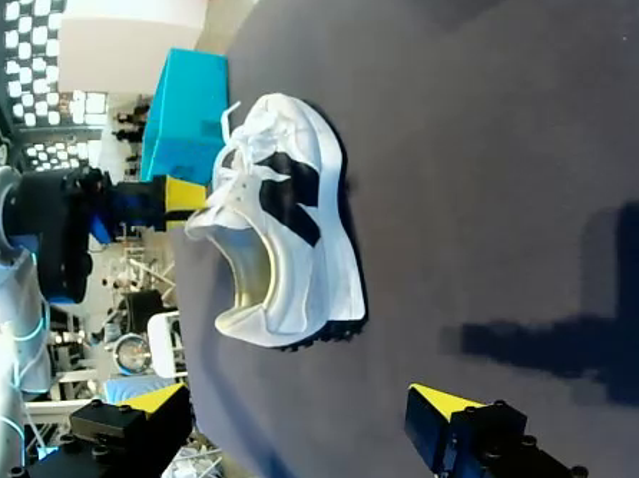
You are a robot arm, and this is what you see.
How far is it from pixel 159,258 over to pixel 60,211 (m)?
4.70
pixel 284,387 vs pixel 204,448, which is further away
pixel 204,448
how far away is pixel 191,42 from pixel 483,319
Give it in m.
5.81
Estimate the distance between the camera and pixel 191,42. Give it in m.
4.13
Kindly provide the distance between pixel 284,387 and pixel 119,278. Give it in m.
6.88
Report the depth value at pixel 60,211. Give it in m.
0.17
What's the range from the camera to pixel 159,258 (m)?
4.26
